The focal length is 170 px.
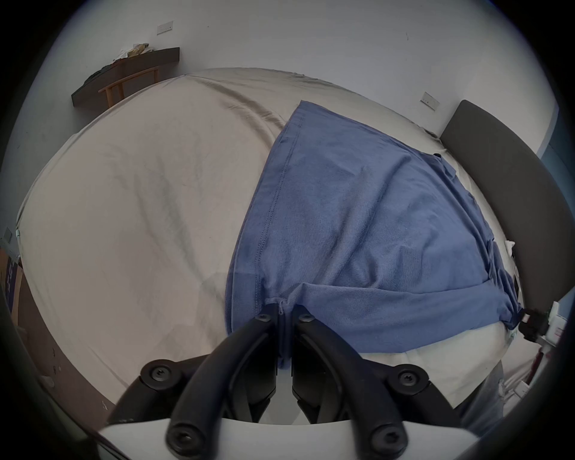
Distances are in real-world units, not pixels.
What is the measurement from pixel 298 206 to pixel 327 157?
0.110 meters

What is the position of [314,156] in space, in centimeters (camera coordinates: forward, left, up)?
(22.1, -3.7, 10.3)

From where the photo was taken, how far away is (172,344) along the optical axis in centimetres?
8.7

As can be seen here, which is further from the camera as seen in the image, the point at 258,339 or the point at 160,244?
the point at 160,244

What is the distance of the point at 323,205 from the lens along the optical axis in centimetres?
17.8

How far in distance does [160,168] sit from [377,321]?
279mm

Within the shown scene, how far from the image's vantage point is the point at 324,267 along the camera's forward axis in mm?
140

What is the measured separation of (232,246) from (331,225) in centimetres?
9.5

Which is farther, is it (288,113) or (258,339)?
(288,113)

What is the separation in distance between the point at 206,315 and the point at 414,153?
526mm

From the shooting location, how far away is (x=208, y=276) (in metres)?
0.119

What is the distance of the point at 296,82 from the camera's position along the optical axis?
616 mm

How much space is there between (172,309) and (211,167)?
14.7 centimetres

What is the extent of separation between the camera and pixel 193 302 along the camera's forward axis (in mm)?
108

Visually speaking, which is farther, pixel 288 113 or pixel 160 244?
pixel 288 113

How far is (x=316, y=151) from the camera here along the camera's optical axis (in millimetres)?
229

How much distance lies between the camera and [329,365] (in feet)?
0.166

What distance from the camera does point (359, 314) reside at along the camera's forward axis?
0.404ft

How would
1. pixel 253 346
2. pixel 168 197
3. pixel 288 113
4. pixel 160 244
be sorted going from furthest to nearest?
pixel 288 113 → pixel 168 197 → pixel 160 244 → pixel 253 346

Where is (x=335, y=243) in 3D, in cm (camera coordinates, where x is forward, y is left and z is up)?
(15.4, -4.5, -1.2)

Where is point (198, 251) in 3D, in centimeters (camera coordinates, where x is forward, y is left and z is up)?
(12.6, 7.3, -1.7)

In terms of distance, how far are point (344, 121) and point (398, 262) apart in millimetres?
331

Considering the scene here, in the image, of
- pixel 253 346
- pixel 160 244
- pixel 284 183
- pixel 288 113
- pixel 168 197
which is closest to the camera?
pixel 253 346
